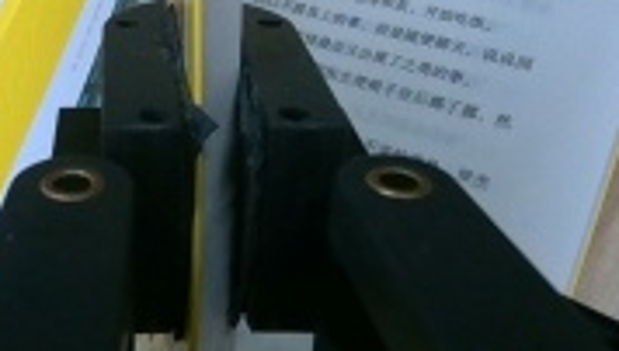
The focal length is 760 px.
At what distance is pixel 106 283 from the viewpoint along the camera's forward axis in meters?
0.063

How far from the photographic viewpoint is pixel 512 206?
16.5cm

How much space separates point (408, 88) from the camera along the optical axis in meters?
0.176

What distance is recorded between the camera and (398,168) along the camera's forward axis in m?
0.084

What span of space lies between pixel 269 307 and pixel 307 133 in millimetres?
21

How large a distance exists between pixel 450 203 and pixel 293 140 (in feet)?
0.055

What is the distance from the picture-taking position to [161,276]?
8.6 centimetres

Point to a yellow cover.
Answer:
(57, 36)

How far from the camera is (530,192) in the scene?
0.165m

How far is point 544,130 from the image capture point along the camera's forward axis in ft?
0.550

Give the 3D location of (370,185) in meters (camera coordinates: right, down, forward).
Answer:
(0.006, 0.001, 0.080)

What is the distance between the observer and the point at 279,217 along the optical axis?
85 millimetres

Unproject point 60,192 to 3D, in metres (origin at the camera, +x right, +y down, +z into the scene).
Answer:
(-0.025, 0.002, 0.075)
